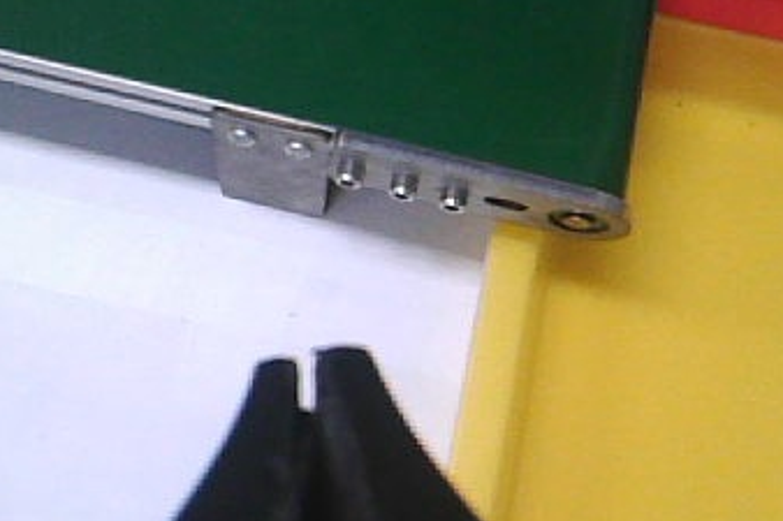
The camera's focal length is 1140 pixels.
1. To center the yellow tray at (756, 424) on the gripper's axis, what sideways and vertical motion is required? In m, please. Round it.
Right: 0.13 m, down: 0.13 m
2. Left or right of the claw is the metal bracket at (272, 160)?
Left
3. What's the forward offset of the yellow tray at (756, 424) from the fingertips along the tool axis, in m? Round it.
About 0.19 m
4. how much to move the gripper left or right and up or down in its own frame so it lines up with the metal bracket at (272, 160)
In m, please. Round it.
Left: 0.01 m, down: 0.05 m
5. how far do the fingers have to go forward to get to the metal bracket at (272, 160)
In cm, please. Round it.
About 20 cm
